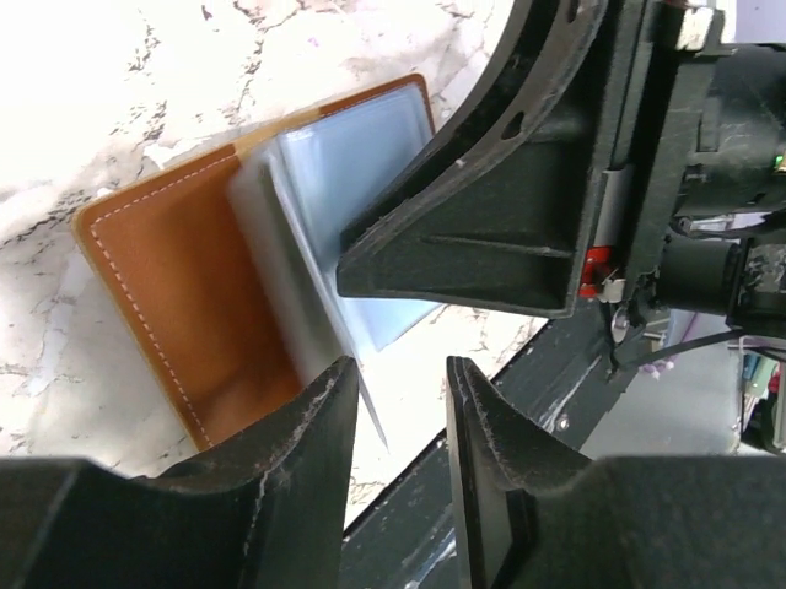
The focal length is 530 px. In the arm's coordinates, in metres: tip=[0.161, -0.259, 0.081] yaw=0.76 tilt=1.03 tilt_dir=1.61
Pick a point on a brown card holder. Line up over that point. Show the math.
Brown card holder: pixel (162, 242)
Going straight down, the gripper lands at: (267, 330)
Offset right in the image ~ -0.037 m
Offset up in the image ~ 0.034 m
Image right, in the arm's axes = (cos(yaw), sin(yaw)) = (cos(0.76), sin(0.76)) = (0.725, 0.689)
Image up, in the arm's axes = (-sin(yaw), cos(yaw)) = (-0.689, 0.725)
Move = offset right * image right + offset up * image up = -0.037 * (0.725, 0.689) + 0.034 * (-0.689, 0.725) = (-0.050, -0.001) m
Target = tip + move = (0.161, -0.259) + (-0.050, -0.001) = (0.111, -0.260) m
Distance to move = sqrt((-0.050)**2 + (-0.001)**2) = 0.050 m
Lined up before the move (within 0.02 m)? 0.050 >= 0.02, so no
